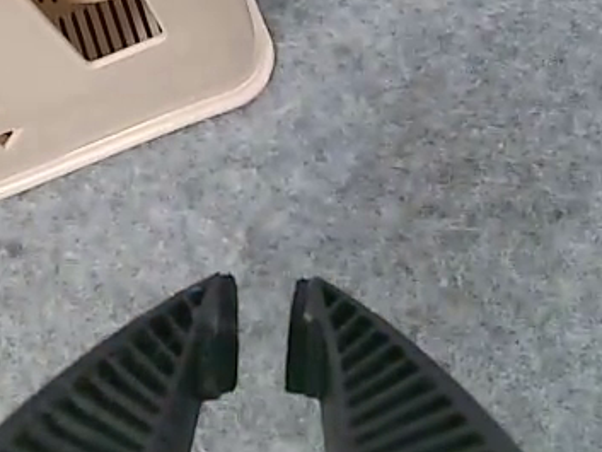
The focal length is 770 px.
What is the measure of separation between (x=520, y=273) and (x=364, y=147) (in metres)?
0.062

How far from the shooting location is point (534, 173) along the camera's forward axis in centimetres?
24.0

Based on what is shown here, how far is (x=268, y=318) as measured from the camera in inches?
9.41

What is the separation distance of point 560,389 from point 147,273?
0.424 ft

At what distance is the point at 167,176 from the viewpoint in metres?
0.252

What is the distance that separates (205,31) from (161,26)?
0.016 m

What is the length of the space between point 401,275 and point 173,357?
13.4cm

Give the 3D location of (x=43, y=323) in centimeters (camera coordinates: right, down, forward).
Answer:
(-8.2, 3.1, 24.7)

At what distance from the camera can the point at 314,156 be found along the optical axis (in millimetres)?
249

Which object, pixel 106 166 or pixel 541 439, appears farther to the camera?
pixel 106 166

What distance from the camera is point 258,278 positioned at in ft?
0.794

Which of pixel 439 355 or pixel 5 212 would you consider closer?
pixel 439 355

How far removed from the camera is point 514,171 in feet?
0.789

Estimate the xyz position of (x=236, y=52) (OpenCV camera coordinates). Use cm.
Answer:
(-2.0, -5.4, 23.6)

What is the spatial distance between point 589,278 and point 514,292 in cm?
2.2

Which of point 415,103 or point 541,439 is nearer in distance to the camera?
point 541,439

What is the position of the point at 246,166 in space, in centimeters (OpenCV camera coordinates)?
(-1.8, -2.0, 25.0)

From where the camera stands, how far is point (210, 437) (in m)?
0.233

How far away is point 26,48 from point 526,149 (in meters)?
0.150

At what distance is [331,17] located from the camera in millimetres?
259

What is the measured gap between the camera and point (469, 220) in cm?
23.8
